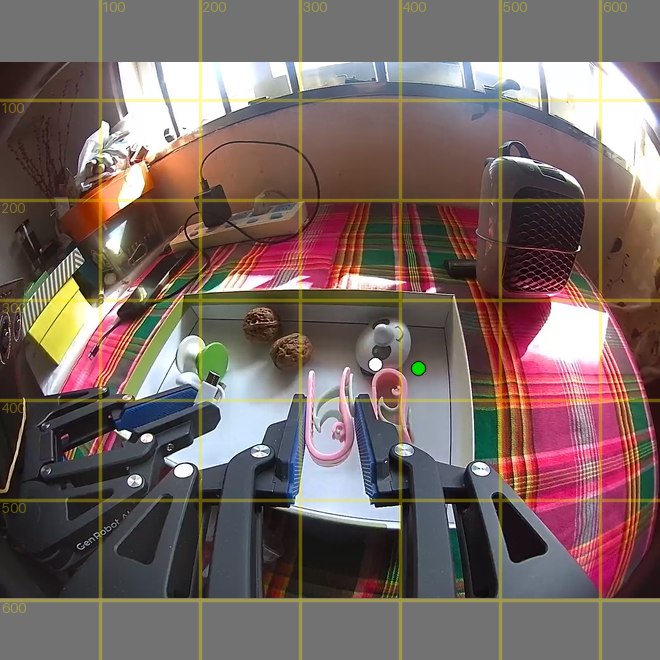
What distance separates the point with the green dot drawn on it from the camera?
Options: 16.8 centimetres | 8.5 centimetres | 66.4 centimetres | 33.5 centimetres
16.8 centimetres
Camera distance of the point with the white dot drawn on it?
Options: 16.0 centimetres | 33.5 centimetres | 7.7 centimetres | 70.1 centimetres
16.0 centimetres
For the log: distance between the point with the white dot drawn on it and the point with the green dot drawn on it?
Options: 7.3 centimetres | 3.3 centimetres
3.3 centimetres
